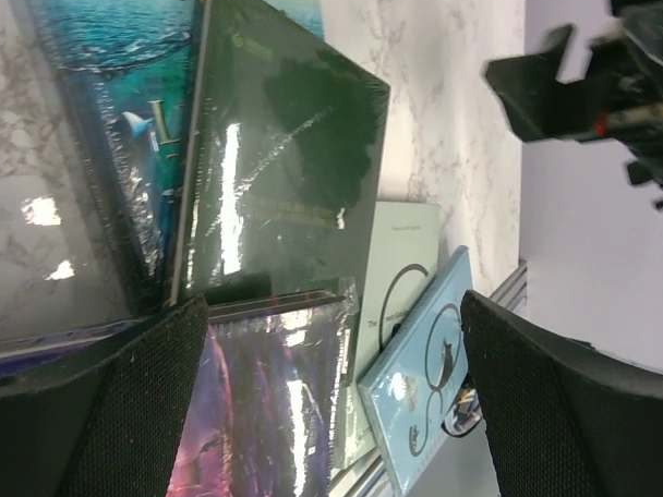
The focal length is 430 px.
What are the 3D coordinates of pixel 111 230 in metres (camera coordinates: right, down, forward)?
(-0.097, -0.008, 0.188)

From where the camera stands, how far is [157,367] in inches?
4.33

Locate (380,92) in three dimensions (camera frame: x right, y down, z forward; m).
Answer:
(0.033, -0.107, 0.291)

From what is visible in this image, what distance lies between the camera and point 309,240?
249mm

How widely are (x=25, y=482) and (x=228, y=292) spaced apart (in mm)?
143

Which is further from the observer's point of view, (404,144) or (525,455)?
(404,144)

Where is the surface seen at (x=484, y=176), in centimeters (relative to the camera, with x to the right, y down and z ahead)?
(20.9, -9.9, 57.9)

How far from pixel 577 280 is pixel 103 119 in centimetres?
79.4

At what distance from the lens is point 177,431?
0.403 ft

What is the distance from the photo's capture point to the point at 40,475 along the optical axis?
0.068m

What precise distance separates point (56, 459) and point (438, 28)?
0.471 m

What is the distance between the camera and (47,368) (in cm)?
8.5

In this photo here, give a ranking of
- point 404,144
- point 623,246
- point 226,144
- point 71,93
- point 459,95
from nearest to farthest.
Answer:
1. point 71,93
2. point 226,144
3. point 404,144
4. point 459,95
5. point 623,246

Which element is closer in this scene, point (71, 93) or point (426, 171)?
point (71, 93)

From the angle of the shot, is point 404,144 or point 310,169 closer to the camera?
point 310,169

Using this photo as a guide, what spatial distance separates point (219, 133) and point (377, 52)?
0.701ft

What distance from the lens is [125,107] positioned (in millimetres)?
175

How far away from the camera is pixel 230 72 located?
19.4cm

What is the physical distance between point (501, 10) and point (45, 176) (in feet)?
1.958

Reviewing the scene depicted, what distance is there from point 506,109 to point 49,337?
303mm

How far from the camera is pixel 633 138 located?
0.947 ft

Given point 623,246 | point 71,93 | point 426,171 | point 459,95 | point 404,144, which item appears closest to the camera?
point 71,93

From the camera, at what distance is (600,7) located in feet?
2.010
